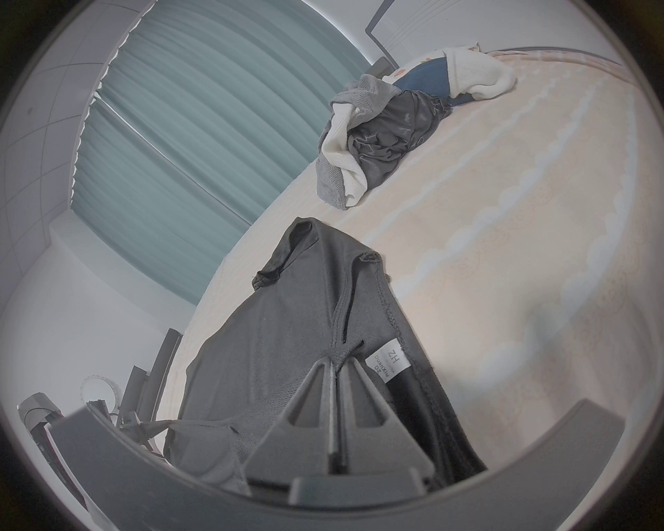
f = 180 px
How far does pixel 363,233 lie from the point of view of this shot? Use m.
That's 0.200 m.

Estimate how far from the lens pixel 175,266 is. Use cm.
I'd estimate 170.7 cm.

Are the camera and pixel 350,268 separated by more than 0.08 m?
yes

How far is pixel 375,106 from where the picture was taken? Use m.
Maybe 0.206 m.

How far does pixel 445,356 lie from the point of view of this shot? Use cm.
Maybe 8.0 cm.

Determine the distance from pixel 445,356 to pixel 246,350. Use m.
Around 0.230 m.

